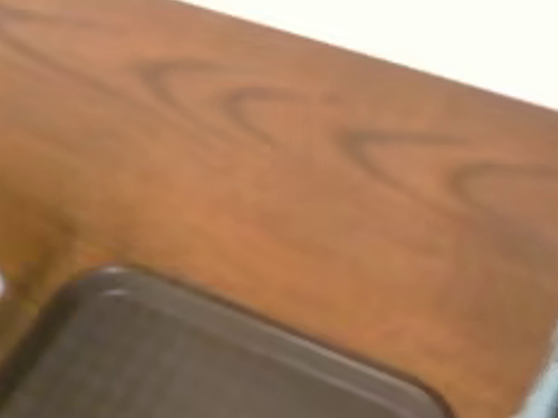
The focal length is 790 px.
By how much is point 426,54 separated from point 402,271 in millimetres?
216

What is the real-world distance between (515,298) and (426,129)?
0.561 feet

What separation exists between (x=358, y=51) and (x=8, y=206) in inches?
12.97

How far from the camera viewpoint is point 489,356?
0.520 metres

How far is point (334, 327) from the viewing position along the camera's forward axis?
1.775ft

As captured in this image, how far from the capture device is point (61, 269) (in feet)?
1.927

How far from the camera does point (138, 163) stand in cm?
64.9

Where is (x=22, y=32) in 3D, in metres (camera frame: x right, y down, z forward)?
(-0.245, -0.167, 0.764)

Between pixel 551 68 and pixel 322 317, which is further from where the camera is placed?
pixel 551 68

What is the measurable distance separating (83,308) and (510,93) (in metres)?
0.389

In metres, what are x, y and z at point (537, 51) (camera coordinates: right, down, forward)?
(0.202, -0.121, 0.631)

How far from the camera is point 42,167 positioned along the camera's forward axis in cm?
65.4

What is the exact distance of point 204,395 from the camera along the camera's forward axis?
20.20 inches

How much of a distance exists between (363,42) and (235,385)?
0.343m

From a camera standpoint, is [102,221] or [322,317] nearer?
[322,317]

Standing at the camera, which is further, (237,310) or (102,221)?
(102,221)

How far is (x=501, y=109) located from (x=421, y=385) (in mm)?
264

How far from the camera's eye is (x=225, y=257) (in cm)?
58.4

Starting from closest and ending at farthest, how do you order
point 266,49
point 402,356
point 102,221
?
point 402,356 → point 102,221 → point 266,49

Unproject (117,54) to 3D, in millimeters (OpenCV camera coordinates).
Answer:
(-149, -140, 735)

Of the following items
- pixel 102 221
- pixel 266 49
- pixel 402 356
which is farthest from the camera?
pixel 266 49

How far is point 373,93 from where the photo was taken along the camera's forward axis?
2.232 feet

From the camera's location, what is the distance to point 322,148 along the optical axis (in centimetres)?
64.6
